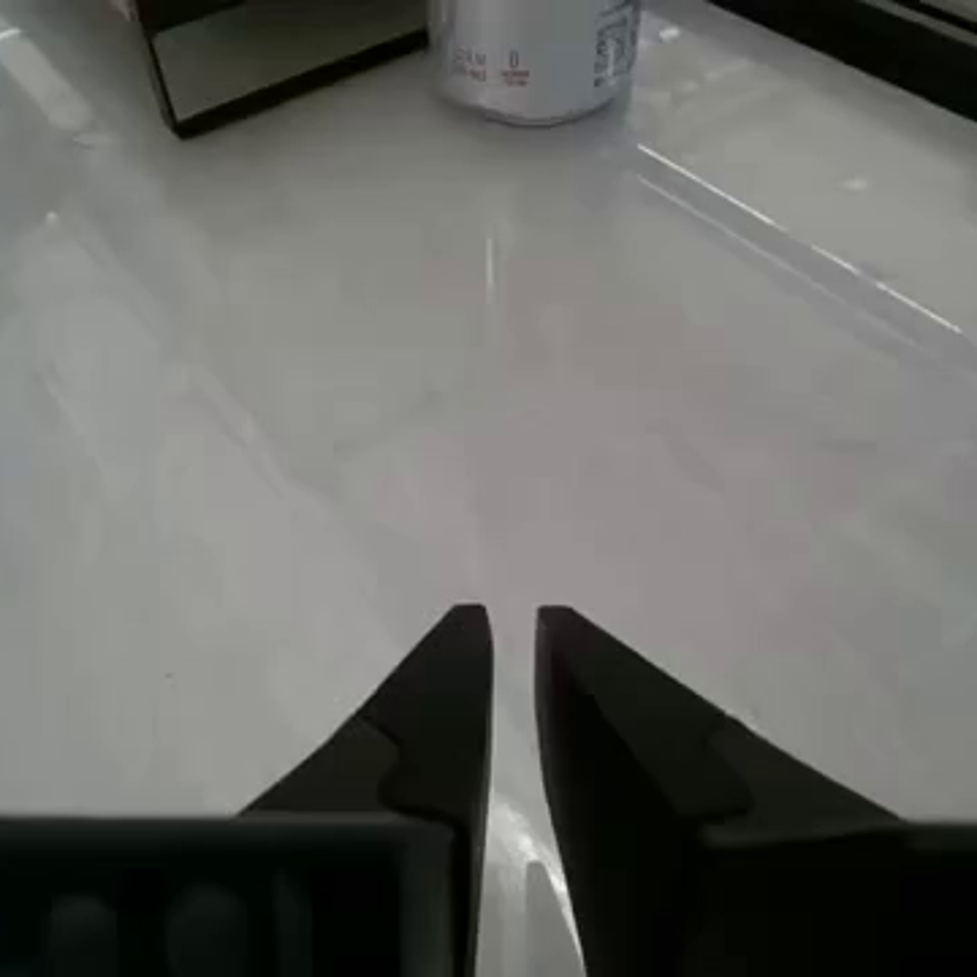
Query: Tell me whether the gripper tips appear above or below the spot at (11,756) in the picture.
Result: above
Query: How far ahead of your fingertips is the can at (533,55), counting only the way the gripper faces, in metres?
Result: about 0.20 m
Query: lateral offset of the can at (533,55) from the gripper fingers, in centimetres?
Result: right 2 cm
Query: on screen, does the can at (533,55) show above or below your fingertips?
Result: above
